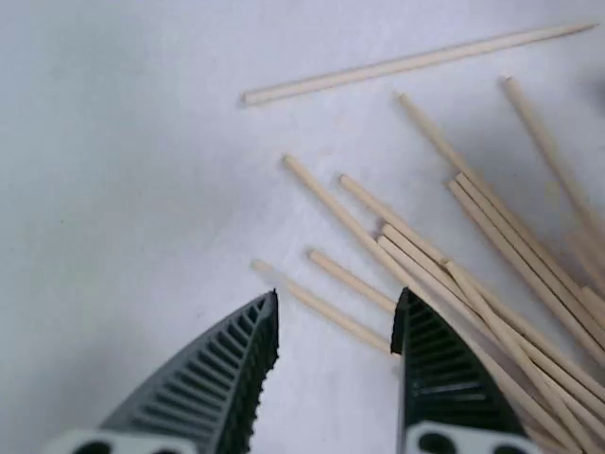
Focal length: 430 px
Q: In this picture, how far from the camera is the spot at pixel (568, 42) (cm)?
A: 22.3 cm, roughly.
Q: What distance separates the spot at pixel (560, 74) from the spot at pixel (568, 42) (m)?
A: Just about 0.019 m.
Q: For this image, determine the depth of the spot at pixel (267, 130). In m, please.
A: I'd say 0.225 m.
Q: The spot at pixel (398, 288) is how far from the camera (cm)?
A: 20.7 cm, roughly.
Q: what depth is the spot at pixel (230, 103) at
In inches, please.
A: Maybe 9.0 in.
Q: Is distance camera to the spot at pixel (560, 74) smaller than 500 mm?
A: yes
